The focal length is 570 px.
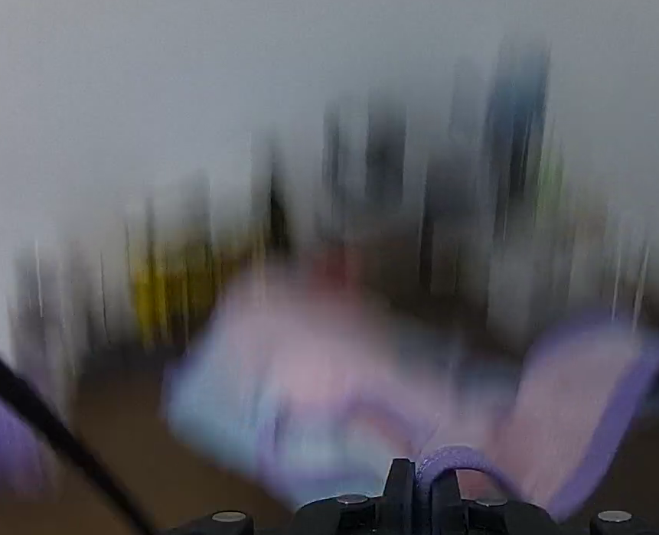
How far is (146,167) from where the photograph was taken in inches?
26.46

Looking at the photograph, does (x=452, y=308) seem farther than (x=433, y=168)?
No

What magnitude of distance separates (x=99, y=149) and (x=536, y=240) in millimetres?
512

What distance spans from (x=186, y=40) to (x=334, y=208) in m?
0.271

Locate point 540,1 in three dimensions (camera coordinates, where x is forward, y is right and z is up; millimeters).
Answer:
(676, 264, 364)

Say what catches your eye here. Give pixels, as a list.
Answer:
- pink-and-blue garment [327, 382]

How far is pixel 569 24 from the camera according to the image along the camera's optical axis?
69.6cm

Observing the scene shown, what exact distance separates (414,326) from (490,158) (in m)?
0.328

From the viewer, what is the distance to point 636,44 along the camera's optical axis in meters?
0.723

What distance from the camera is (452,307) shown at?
1.770 ft

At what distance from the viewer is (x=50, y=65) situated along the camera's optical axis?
57.6 centimetres

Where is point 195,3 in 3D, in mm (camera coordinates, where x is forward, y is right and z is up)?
(592, -159, 298)

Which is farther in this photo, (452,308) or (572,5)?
(572,5)

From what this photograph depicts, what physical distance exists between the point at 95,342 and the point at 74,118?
26.1 centimetres

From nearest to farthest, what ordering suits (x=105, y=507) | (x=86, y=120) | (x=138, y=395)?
(x=105, y=507)
(x=138, y=395)
(x=86, y=120)

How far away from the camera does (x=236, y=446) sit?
438 mm

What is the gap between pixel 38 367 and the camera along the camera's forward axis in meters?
0.507

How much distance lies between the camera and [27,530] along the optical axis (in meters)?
0.394
